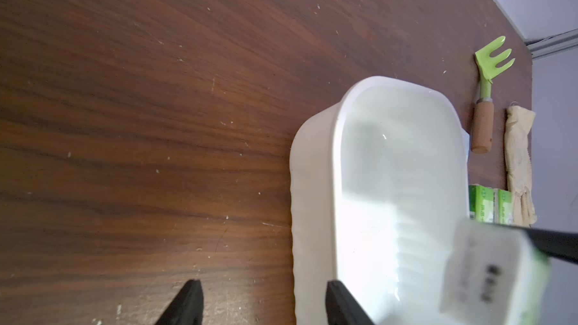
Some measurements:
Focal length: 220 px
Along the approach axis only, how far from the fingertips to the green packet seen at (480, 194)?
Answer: It's 0.192 m.
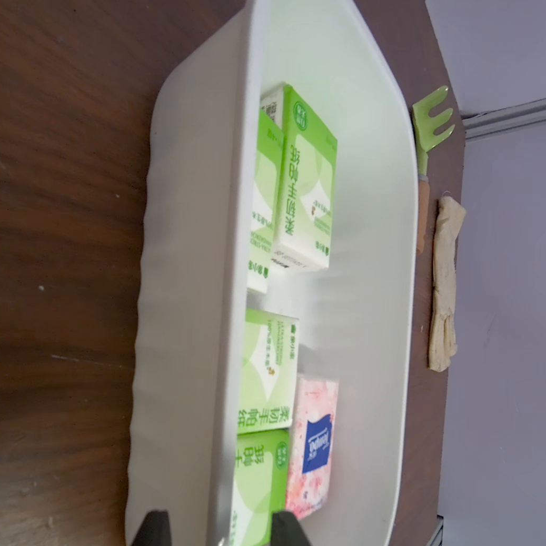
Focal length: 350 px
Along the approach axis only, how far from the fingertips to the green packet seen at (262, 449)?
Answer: It's 0.057 m.
